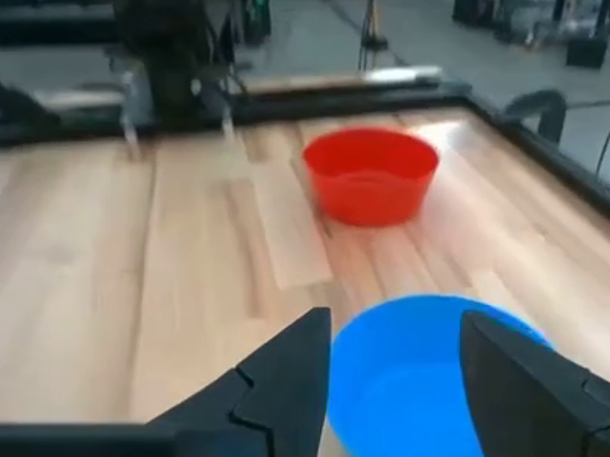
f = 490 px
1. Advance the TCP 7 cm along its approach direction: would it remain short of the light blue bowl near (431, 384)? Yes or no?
yes
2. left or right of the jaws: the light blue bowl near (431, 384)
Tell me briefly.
Relative to the gripper, the light blue bowl near (431, 384) is on the right.
